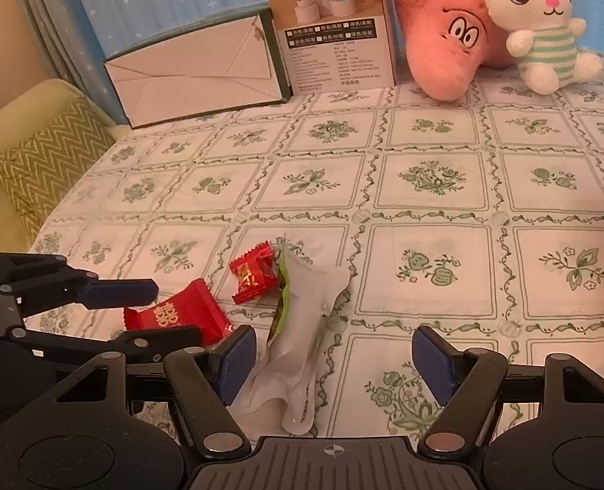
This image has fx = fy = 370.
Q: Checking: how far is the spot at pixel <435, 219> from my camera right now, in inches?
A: 9.8in
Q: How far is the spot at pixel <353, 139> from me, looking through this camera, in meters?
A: 0.348m
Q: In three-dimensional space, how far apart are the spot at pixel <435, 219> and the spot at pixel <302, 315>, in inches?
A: 4.6in
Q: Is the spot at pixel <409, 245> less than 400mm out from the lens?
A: Yes
